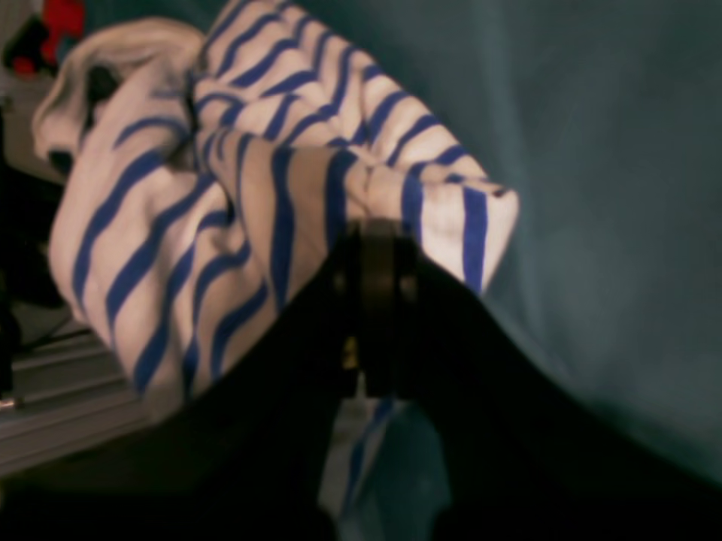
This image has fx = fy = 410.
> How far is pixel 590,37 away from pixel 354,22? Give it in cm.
9.8
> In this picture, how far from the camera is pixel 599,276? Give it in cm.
11.3
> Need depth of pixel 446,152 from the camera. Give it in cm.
13.7
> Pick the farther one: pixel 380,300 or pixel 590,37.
pixel 590,37
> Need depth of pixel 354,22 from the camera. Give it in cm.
17.3
